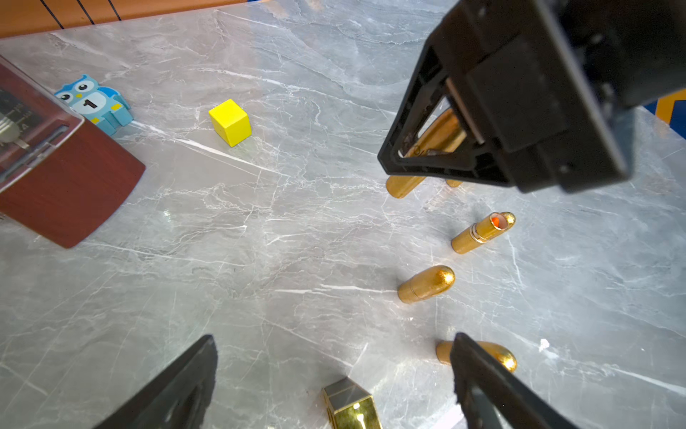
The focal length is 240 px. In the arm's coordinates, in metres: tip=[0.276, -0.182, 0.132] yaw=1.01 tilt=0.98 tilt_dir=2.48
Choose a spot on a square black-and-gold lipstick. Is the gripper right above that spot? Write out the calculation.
Square black-and-gold lipstick: pixel (350, 405)
Where the gripper would land: (316, 348)
Offset right in the picture: about 0.016 m
Offset up in the picture: about -0.028 m
Picture right, in the arm's axes = (cos(yaw), sin(yaw)) = (cos(1.01), sin(1.01)) = (0.532, 0.847)
Picture up, in the arm's axes = (-sin(yaw), cos(yaw)) = (-0.847, 0.532)
Move = offset right * picture right + offset up * picture up = 0.016 * (0.532, 0.847) + (-0.028) * (-0.847, 0.532) = (0.032, -0.001) m
Target = tip + move = (0.276, -0.182) + (0.032, -0.001) = (0.308, -0.183) m
Length of the move = sqrt(0.032^2 + (-0.001)^2) = 0.032 m
Lined up (within 0.02 m)? 0.032 >= 0.02, so no
